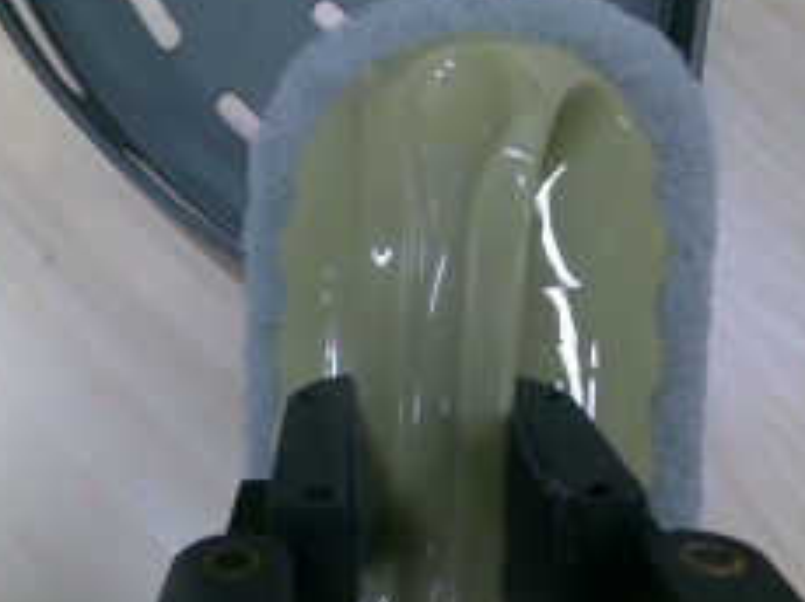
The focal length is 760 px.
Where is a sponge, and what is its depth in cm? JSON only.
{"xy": [477, 225], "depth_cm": 9.6}
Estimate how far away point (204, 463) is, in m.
0.253
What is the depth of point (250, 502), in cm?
9.0
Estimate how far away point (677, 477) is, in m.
0.126
